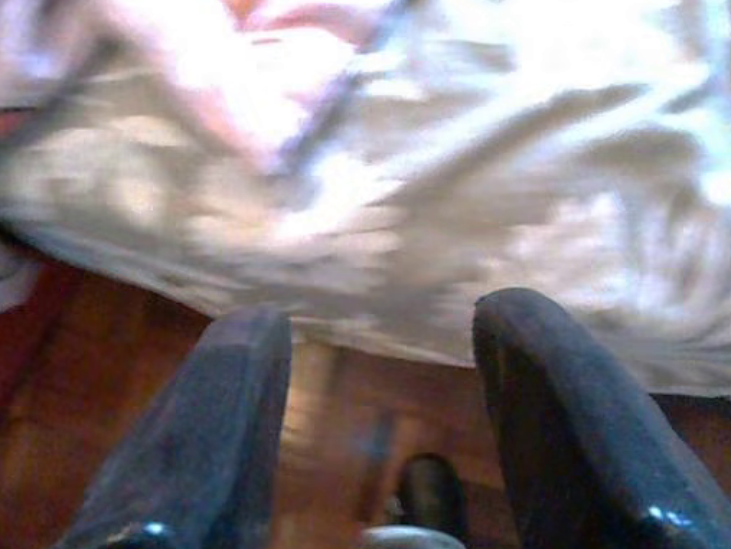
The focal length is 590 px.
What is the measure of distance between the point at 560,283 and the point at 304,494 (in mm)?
471

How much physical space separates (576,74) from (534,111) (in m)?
0.023

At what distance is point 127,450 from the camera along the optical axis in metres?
0.060

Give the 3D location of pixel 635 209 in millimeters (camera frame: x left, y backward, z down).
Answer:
(-121, -261, -29)

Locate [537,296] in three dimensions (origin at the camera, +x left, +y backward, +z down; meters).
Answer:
(-0.027, -0.090, 0.003)

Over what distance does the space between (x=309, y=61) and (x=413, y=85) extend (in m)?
0.047

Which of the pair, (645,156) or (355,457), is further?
(355,457)

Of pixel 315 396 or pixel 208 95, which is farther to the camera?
pixel 315 396

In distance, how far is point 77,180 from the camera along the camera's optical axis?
310mm

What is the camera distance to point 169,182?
297 mm

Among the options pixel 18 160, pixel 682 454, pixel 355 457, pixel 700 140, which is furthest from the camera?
pixel 355 457

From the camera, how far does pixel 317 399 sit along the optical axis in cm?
66.5

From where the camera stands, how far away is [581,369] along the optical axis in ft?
0.228

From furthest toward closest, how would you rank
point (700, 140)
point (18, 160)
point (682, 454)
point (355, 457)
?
point (355, 457)
point (18, 160)
point (700, 140)
point (682, 454)

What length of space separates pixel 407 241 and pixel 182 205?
0.121 meters

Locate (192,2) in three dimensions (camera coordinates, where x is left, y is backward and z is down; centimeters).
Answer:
(7.5, -24.9, -11.7)

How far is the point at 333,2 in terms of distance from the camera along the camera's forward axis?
0.255m

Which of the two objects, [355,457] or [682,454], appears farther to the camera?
[355,457]

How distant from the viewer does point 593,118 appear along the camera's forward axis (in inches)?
10.00

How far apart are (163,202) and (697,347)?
293mm

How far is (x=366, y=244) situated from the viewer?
0.294m

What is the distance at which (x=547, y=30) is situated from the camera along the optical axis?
0.254 metres

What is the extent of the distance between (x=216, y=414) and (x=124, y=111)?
10.21 inches
